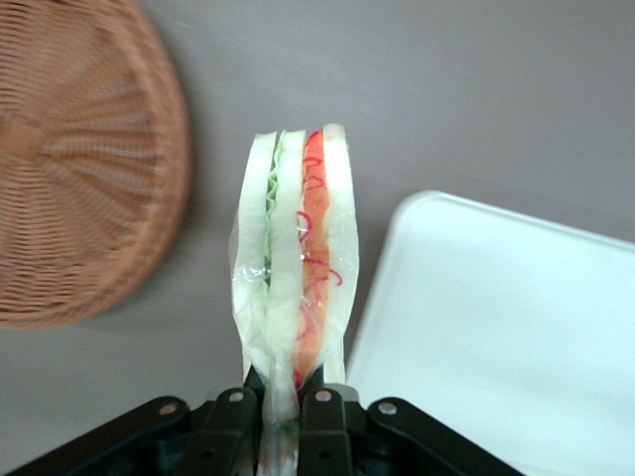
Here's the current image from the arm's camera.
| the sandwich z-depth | 13.4 centimeters. |
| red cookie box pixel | Can't see any red cookie box. |
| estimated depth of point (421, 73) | 31.1 centimeters. |
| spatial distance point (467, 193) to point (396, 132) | 8.2 centimeters. |
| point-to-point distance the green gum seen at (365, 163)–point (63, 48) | Green gum not found. |
